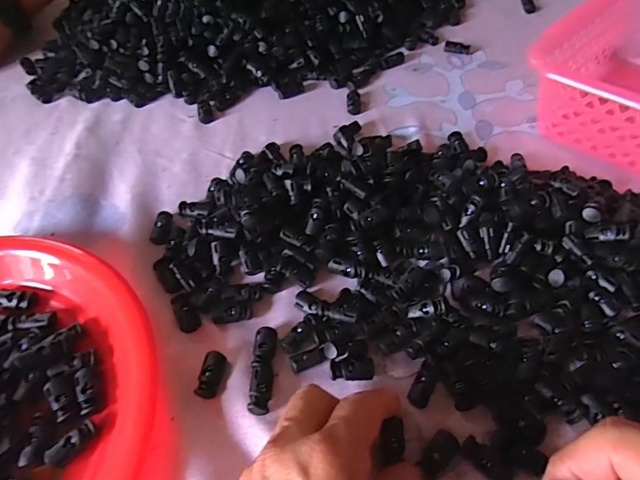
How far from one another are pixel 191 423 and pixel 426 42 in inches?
17.42

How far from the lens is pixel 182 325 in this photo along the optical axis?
287 mm

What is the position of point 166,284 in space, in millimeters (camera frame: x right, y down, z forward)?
(-111, 32, 308)

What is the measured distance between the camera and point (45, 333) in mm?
281

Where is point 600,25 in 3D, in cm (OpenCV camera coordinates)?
(25.7, -19.6, 39.2)

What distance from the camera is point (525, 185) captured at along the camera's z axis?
1.031 feet

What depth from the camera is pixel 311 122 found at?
41.3 centimetres

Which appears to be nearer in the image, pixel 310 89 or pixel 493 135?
pixel 493 135

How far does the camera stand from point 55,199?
35.5cm

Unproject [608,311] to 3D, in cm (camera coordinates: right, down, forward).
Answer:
(18.9, 4.7, 28.1)

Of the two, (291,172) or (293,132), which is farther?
(293,132)

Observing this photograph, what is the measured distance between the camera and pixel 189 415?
0.824 feet

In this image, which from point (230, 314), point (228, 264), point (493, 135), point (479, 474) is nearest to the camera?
point (479, 474)

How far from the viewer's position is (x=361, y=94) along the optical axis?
43.2 centimetres

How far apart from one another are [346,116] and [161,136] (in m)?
0.178

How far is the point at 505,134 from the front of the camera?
388 mm

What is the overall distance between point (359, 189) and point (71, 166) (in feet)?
0.858

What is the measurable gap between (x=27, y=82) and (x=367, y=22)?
37.0cm

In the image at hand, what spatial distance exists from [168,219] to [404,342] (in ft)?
0.674

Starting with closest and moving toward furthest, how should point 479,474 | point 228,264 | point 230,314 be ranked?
point 479,474 < point 230,314 < point 228,264

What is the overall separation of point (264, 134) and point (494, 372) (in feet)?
0.917

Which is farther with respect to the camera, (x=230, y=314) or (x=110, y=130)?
(x=110, y=130)

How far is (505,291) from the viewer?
0.942ft
